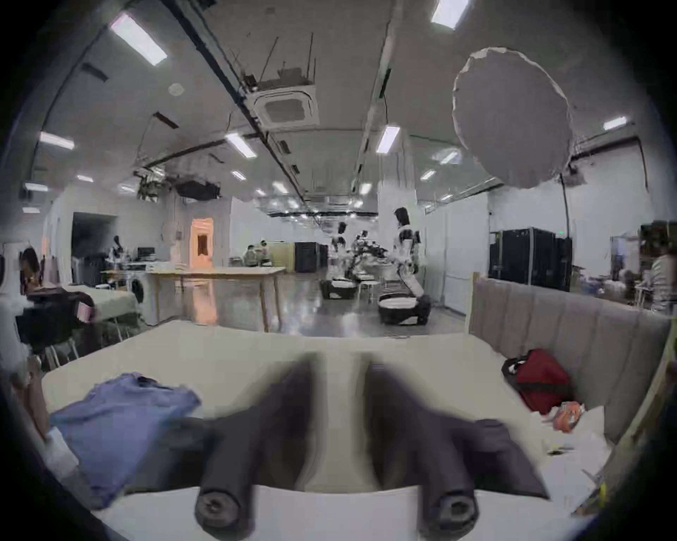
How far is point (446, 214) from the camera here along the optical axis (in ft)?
9.891

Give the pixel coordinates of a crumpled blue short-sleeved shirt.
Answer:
(121, 414)

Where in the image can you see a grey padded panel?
(571, 329)

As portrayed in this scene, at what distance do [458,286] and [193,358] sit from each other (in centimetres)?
321.4

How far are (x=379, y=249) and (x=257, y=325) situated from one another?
183.5 centimetres

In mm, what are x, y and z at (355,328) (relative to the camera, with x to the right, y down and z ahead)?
(214, 710, 2412)

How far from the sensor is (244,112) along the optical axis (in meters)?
2.600

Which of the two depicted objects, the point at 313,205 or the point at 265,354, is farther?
the point at 313,205

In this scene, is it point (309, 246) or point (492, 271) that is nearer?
point (492, 271)

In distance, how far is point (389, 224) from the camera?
5.698 metres

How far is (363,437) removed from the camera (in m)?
0.394

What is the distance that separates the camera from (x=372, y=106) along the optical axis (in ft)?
10.940

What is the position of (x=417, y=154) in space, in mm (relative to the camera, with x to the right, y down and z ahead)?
(2954, -4361, 6303)

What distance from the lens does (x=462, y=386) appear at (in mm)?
548

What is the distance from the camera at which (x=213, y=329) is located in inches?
41.62

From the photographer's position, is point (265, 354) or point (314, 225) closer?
point (265, 354)

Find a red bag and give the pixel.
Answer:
[541,381]

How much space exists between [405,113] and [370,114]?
1575 millimetres

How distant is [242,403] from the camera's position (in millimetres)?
489

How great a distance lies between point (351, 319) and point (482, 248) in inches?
80.80
